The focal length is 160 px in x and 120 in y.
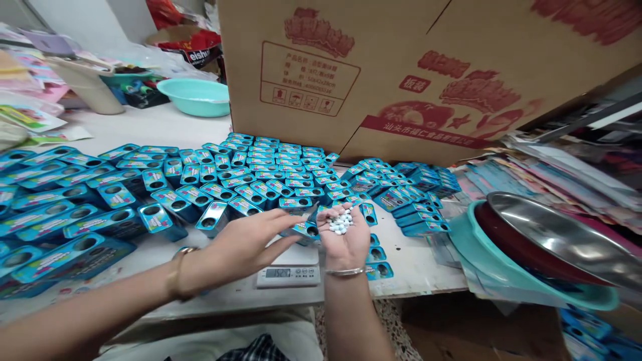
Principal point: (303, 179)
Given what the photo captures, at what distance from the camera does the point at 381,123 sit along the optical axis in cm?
51.9

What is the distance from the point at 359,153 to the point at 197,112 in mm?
757

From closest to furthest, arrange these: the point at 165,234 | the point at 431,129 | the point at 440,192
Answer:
1. the point at 165,234
2. the point at 431,129
3. the point at 440,192

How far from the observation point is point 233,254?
0.153 m

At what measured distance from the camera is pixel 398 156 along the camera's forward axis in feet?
2.192

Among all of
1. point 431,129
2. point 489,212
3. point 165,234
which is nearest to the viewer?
point 165,234

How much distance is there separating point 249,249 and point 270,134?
1.695 feet

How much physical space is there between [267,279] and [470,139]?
0.905 meters

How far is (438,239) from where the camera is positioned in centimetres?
53.2

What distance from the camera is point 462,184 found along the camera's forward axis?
75.0cm

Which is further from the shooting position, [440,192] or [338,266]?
[440,192]

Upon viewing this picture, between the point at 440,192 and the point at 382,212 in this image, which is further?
the point at 440,192

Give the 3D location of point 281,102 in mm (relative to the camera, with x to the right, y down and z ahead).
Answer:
(-65, -299, 455)

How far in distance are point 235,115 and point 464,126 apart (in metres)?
0.770

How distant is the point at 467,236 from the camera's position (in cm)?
41.9

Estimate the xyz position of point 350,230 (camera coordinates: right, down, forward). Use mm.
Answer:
(78, 111, 258)

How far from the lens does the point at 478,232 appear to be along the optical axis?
384 mm

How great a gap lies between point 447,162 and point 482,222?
0.451m

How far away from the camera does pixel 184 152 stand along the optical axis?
43.4 cm

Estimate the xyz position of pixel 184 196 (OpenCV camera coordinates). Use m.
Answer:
(-0.259, 0.048, 0.339)

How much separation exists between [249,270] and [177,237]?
285 millimetres

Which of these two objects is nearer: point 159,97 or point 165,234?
point 165,234

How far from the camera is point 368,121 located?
0.510 m
